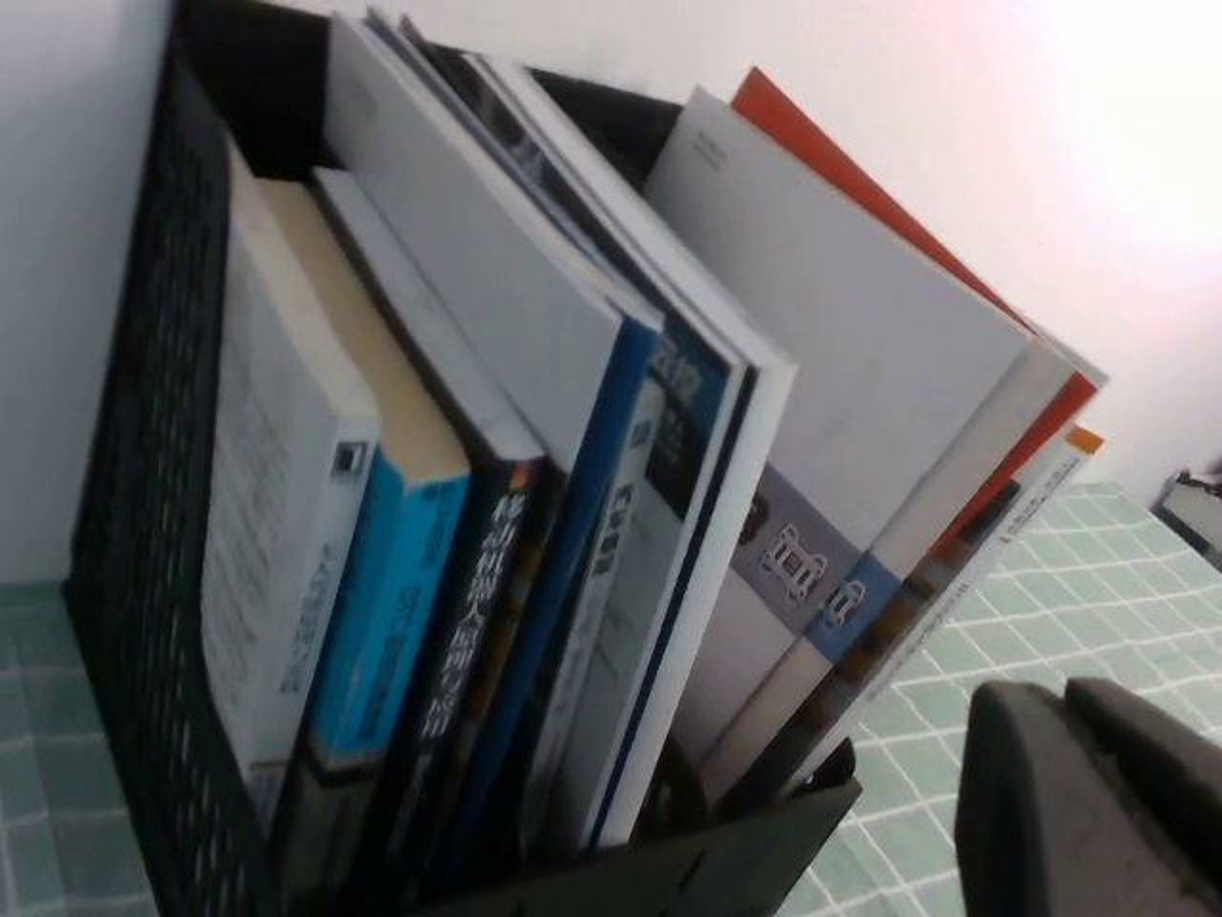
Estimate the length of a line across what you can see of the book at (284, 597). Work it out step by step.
True size ≈ 17.1 cm
Endpoints: (269, 828), (305, 277)
Size in the image = √((305 - 269)² + (828 - 277)²) = 552 px
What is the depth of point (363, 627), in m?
0.318
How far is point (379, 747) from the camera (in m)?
0.352
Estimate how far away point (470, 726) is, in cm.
35.6
